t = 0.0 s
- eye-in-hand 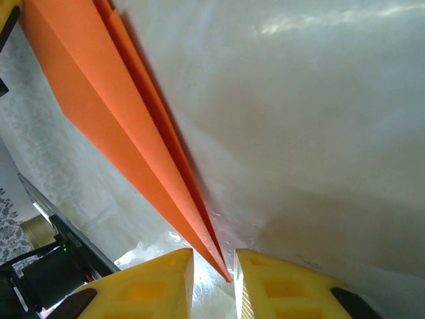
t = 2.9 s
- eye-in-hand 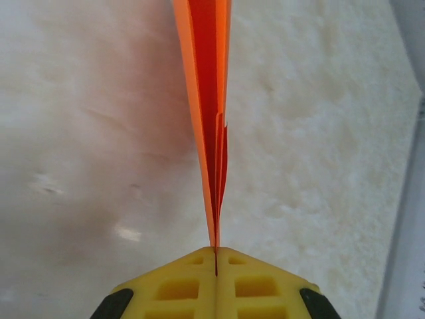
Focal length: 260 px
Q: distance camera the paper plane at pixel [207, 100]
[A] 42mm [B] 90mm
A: [B]
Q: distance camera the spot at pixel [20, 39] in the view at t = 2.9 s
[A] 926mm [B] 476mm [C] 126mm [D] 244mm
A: [C]
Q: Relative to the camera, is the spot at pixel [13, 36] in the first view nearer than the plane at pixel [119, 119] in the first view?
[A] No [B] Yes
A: [A]
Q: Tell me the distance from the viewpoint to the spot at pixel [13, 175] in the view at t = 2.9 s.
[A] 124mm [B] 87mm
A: [A]
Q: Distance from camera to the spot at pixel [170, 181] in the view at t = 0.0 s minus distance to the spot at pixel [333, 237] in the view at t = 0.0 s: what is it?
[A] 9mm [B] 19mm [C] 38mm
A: [C]
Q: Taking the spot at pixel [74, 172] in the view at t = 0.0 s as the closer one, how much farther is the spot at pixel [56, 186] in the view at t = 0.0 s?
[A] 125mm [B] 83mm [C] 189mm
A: [B]
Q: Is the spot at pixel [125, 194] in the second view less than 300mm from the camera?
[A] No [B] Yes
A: [B]
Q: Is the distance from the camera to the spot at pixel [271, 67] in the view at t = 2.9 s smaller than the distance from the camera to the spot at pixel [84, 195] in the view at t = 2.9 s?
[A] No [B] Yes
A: [A]
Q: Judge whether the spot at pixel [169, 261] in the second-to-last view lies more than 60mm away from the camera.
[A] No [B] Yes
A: [B]
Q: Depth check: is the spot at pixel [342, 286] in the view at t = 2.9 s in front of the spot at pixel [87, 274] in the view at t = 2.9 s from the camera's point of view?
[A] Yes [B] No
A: [B]
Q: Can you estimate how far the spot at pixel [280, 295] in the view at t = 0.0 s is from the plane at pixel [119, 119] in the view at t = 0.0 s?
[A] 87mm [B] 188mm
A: [A]
